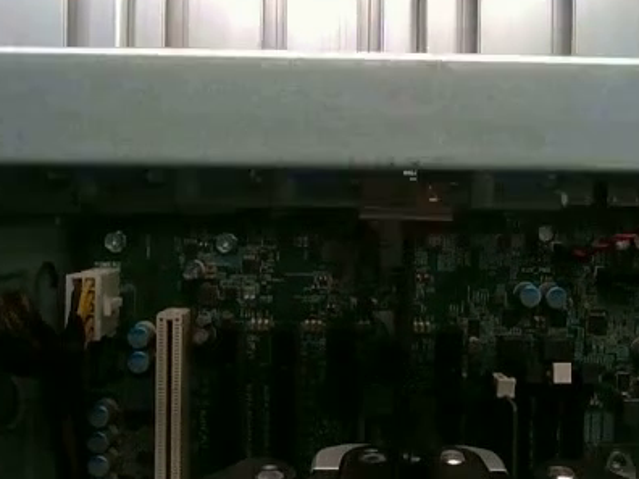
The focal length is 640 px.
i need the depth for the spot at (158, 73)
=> 9.0cm
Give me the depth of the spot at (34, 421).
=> 22.1cm
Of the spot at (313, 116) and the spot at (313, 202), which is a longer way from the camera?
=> the spot at (313, 202)
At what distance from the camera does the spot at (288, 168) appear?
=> 9.1cm
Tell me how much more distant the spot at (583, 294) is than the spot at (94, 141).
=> 14.6cm
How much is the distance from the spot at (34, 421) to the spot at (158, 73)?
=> 17.2cm
